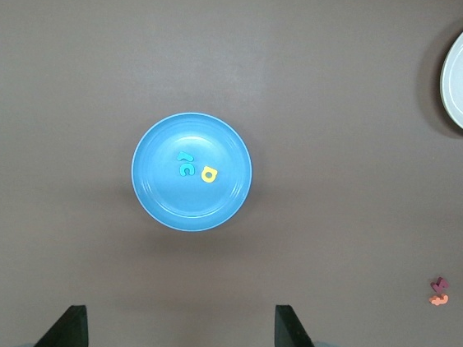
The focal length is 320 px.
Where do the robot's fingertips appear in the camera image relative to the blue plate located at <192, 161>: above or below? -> In the camera image, the robot's fingertips are below the blue plate located at <192, 161>.
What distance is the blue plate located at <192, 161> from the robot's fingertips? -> Close to 0.392 m.
